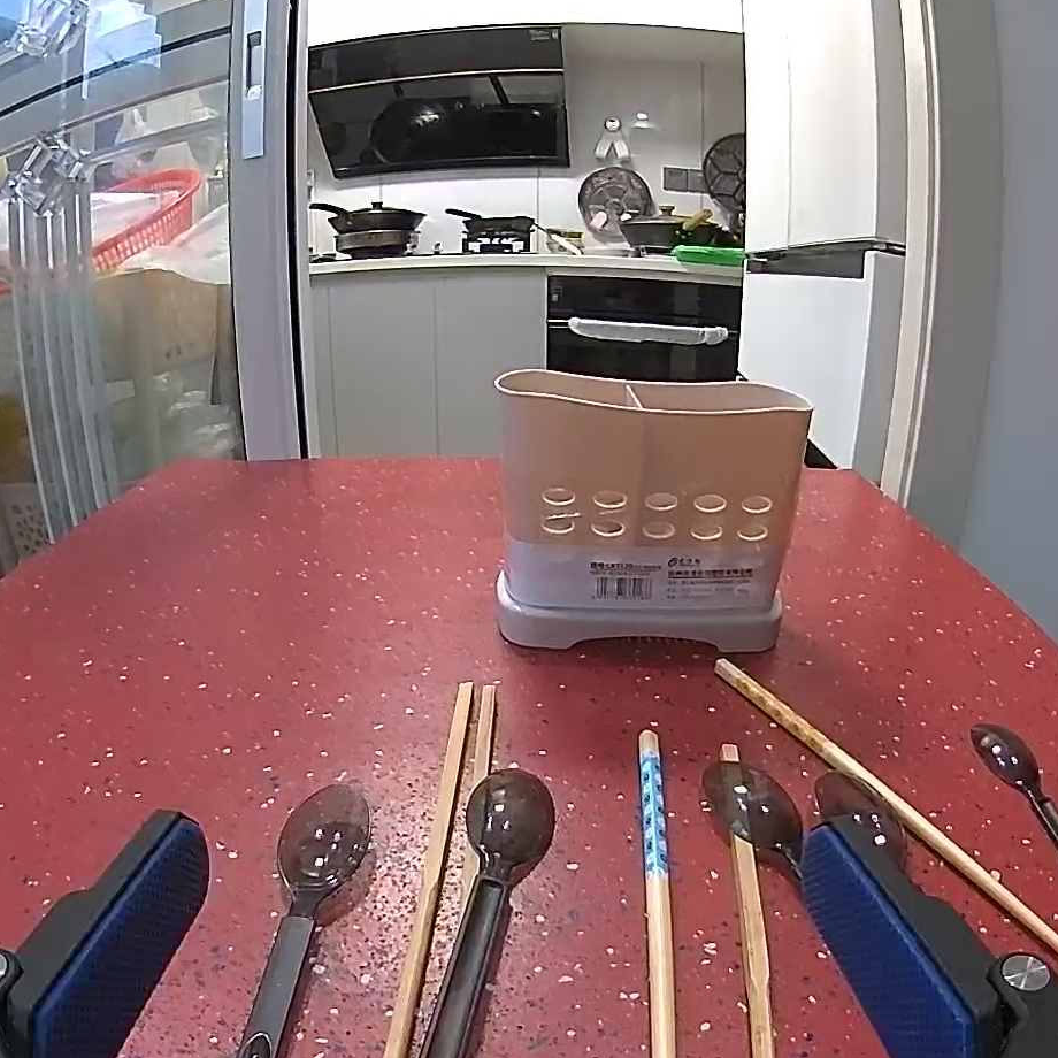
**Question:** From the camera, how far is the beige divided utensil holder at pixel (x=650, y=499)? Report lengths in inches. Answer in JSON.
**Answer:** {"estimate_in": 12.9}

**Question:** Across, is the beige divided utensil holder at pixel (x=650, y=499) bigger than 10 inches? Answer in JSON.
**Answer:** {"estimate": false}

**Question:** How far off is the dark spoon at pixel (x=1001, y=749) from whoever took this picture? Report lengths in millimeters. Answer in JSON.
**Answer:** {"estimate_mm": 273}

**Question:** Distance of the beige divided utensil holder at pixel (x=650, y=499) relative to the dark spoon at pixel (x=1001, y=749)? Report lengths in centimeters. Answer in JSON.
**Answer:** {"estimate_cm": 21.2}

